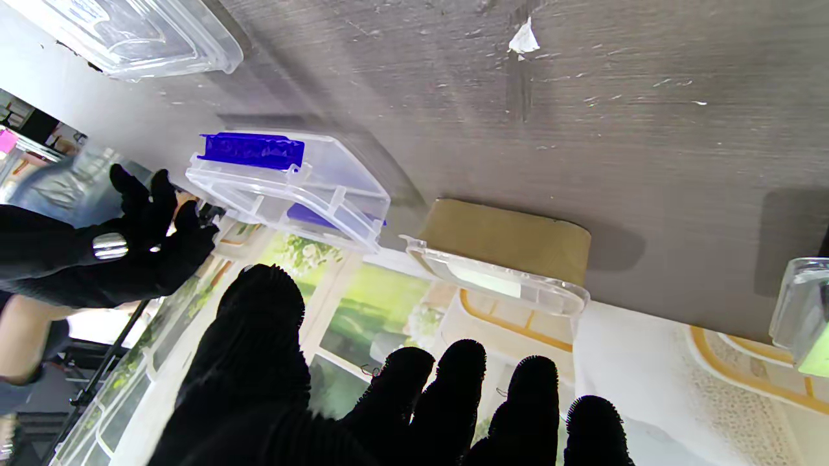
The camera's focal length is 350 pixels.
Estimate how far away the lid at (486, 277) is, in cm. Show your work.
Physical size ~ 15.6 cm
Opposite edges: (412, 256), (585, 305)
Apparent size = sqrt((585 - 412)**2 + (305 - 256)**2) = 180 px
Distance from the camera = focal length * physical size / apparent size = 350 * 15.6 / 180 = 30.3 cm
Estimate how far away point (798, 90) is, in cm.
12.6
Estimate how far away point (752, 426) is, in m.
0.331
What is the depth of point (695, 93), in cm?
14.3
